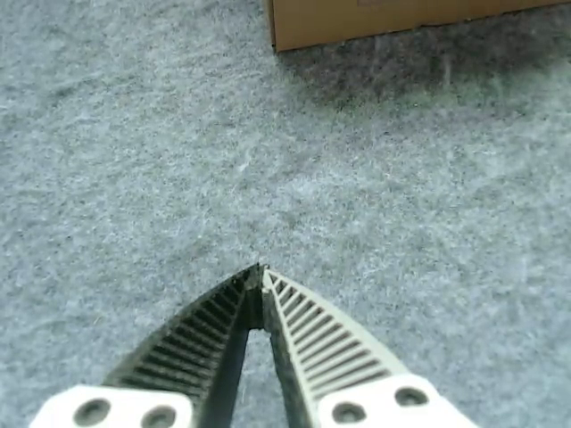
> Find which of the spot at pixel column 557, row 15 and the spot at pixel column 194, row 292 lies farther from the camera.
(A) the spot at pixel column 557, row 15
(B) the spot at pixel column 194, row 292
(A)
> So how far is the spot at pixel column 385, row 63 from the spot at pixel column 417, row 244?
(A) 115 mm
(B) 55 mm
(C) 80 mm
(C)
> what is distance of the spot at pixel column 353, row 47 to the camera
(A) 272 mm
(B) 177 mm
(B)
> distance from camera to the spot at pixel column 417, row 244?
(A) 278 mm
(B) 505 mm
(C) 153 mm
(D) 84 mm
(C)
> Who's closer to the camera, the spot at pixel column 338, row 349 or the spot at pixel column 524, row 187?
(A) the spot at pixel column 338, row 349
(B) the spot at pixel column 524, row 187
(A)
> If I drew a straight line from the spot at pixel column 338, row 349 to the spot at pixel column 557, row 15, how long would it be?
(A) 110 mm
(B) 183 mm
(B)
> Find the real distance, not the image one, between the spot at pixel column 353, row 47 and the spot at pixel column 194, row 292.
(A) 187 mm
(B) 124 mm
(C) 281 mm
(B)
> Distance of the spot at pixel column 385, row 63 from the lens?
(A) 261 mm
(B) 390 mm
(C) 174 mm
(C)
